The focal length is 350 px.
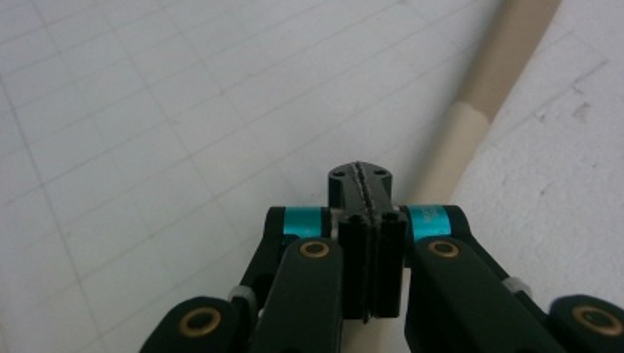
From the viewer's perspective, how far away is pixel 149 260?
0.371ft

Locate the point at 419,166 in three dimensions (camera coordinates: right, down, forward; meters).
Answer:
(0.039, -0.004, 0.126)

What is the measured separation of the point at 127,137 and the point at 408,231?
0.364 ft

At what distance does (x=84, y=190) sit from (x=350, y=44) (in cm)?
11.9

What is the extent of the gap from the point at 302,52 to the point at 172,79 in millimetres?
55

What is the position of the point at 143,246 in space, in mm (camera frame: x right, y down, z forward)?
(-55, 23, 115)

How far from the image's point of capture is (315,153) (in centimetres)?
12.9

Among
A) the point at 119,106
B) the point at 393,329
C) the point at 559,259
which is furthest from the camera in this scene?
the point at 119,106

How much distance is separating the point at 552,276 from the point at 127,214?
14.1 cm

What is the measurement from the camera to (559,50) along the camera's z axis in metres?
0.15

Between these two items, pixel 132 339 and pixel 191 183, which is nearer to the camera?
pixel 132 339

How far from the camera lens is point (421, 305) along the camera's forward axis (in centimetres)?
6.4

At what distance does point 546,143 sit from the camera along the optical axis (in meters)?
0.13

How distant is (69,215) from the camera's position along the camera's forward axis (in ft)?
0.39

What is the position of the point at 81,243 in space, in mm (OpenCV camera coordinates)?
(-76, 22, 116)

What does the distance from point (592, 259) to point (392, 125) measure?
3.14 inches

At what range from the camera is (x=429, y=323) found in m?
0.06

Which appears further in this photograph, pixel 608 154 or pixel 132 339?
pixel 608 154

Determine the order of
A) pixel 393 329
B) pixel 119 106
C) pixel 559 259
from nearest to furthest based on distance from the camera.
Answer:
pixel 393 329 < pixel 559 259 < pixel 119 106

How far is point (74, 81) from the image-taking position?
14.5 cm

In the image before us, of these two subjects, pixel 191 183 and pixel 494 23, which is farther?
pixel 494 23

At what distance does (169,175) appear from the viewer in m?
0.13

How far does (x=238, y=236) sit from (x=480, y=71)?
117 millimetres
